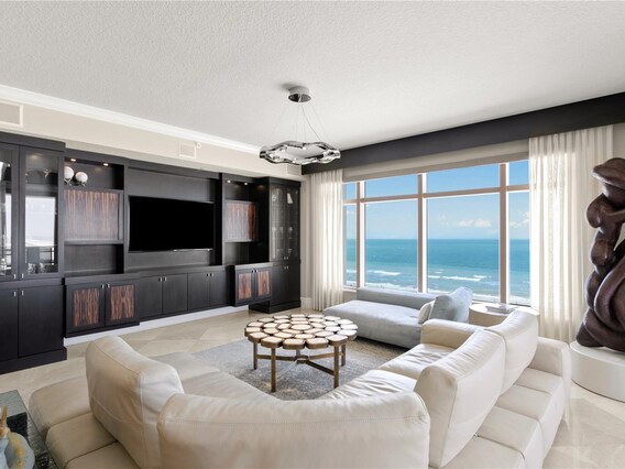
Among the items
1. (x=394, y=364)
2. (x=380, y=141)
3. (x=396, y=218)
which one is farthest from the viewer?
(x=396, y=218)

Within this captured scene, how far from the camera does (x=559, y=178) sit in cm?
384

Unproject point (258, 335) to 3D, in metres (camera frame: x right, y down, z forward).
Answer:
(-0.51, 0.95, 3.20)

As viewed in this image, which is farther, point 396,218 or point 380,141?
point 396,218

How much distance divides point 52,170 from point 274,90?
8.92ft

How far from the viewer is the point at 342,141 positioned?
5.31 metres

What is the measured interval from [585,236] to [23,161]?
6.08m

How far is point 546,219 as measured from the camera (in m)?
3.92

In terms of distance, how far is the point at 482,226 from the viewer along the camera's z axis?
665cm

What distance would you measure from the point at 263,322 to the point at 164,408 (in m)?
2.79

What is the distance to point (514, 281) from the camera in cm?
449

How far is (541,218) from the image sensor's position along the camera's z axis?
3.96 meters

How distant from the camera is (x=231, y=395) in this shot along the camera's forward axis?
2000 mm

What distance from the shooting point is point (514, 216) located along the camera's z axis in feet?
14.6

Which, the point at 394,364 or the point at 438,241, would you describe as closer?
the point at 394,364

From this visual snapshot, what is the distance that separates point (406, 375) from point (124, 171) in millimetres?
4345

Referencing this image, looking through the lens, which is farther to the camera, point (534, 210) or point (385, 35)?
point (534, 210)

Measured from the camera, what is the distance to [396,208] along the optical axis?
833 cm

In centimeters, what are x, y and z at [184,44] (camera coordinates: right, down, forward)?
(-95, -142, 254)

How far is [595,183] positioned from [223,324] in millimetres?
5139

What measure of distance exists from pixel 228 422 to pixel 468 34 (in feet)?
9.11

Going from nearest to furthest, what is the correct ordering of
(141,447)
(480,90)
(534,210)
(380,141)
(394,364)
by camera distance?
(141,447) → (394,364) → (480,90) → (534,210) → (380,141)

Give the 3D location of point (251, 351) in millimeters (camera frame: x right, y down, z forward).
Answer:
(-724, 1392, 4039)
